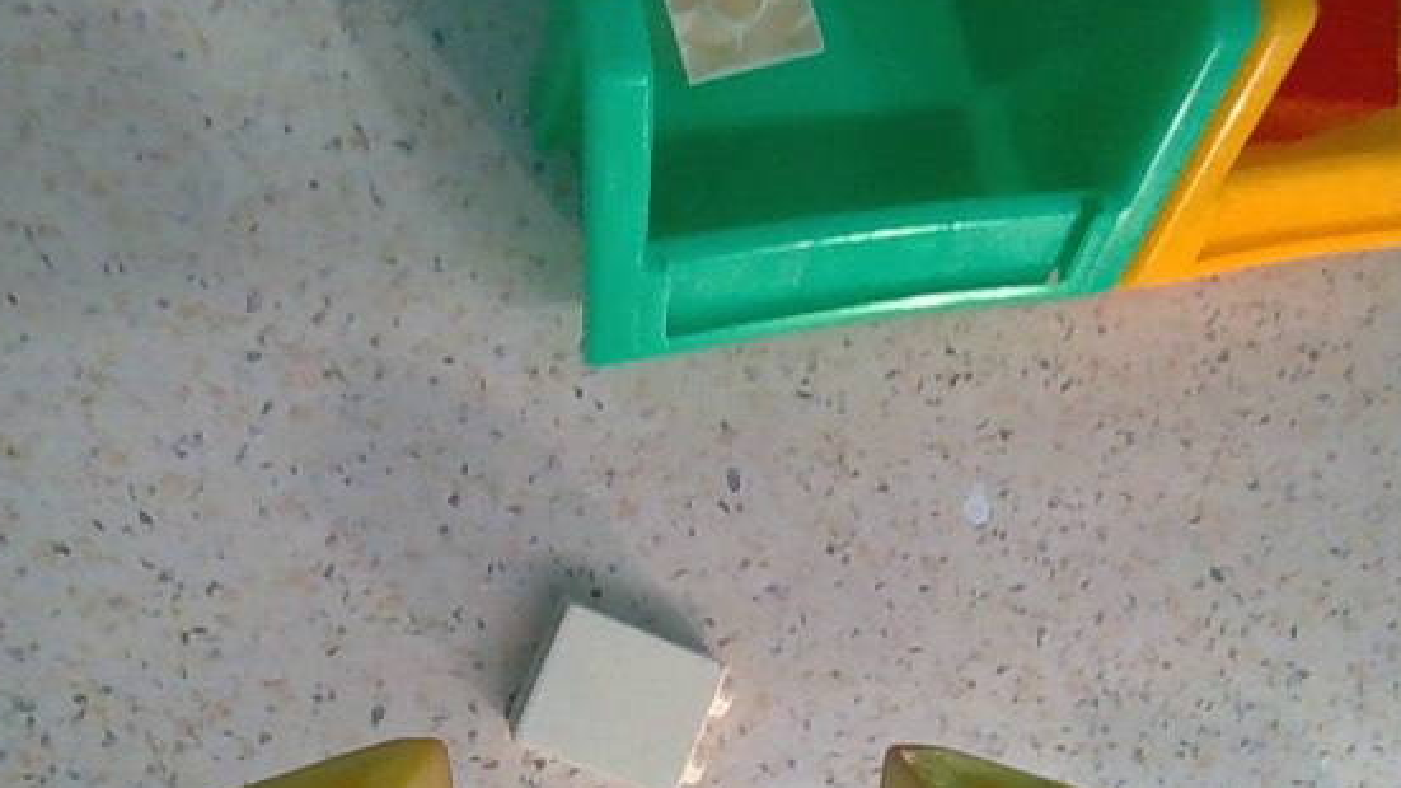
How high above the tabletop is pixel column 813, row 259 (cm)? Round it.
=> Around 5cm
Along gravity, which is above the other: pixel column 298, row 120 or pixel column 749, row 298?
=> Pixel column 749, row 298
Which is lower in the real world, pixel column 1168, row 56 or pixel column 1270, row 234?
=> Pixel column 1270, row 234
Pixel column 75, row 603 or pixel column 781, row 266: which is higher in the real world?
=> Pixel column 781, row 266
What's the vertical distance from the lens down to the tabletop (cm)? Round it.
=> Around 22cm
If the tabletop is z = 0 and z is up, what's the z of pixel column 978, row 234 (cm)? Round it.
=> Around 5cm
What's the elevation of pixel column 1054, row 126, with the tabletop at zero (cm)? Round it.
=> Around 3cm
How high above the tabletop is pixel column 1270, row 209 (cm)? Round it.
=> Around 5cm
